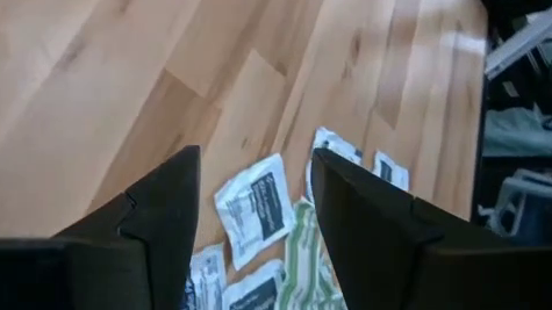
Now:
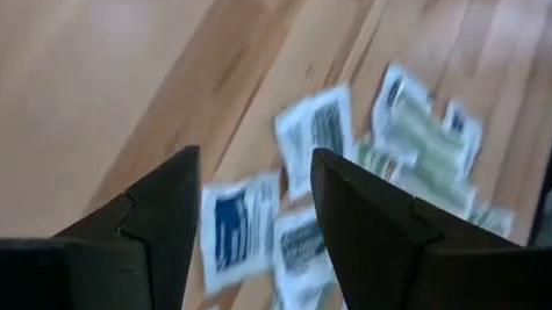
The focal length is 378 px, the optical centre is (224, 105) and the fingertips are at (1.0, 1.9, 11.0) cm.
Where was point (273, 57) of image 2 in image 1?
[209, 138]
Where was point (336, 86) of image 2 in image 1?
[269, 157]
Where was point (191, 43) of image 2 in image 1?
[130, 135]
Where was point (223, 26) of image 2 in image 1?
[160, 116]
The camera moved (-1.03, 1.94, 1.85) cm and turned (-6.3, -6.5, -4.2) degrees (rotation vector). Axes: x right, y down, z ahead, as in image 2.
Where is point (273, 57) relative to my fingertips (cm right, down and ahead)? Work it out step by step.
Same point in image 1: (209, 138)
Lens distortion: small
Corrected for the turn = (209, 138) rotated by (6.3, 6.5, 4.2) degrees = (251, 97)
Shift in y = 97 − 57 = 40 px
Pixels from centre = 97 − 105 = -8 px
Depth = (focal length × move down − pixels from centre × move ahead) / shift = (378 × 1.94 − (-8) × 1.85) / 40 = (733.32 − (-14.8)) / 40 = 748.12 / 40 = 18.7 cm
Right of the camera = (x − centre x) × depth / focal length = (273 − 224) × 18.7 / 378 = 2.4 cm
Down from the camera = (y − centre y) × depth / focal length = (57 − 105) × 18.7 / 378 = -2.4 cm
Offset = (right, down, depth) − fingertips = (2.4, -2.4, 18.7) − (1.0, 1.9, 11.0) = (1.4, -4.3, 7.7) cm
Would the fingertips close on that exact spot? no
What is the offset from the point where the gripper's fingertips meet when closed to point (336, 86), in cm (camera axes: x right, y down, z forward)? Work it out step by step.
Same point in image 1: (269, 157)
Lens distortion: small
Corrected for the turn = (269, 157) rotated by (6.3, 6.5, 4.2) degrees = (310, 120)
Shift in y = 120 − 86 = 34 px
Pixels from centre = 120 − 105 = 15 px
Depth = (focal length × move down − pixels from centre × move ahead) / shift = (378 × 1.94 − 15 × 1.85) / 34 = (733.32 − 27.75) / 34 = 705.57 / 34 = 20.8 cm
Right of the camera = (x − centre x) × depth / focal length = (336 − 224) × 20.8 / 378 = 6.2 cm
Down from the camera = (y − centre y) × depth / focal length = (86 − 105) × 20.8 / 378 = -1.0 cm
Offset = (right, down, depth) − fingertips = (6.2, -1.0, 20.8) − (1.0, 1.9, 11.0) = (5.2, -2.9, 9.8) cm
Would the fingertips close on that exact spot? no
